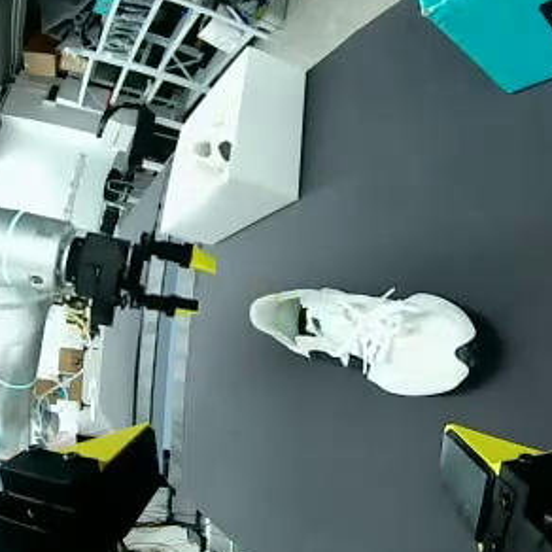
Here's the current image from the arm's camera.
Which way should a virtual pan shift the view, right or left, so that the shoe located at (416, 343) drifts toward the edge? left
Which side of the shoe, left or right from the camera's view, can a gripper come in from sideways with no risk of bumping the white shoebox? right
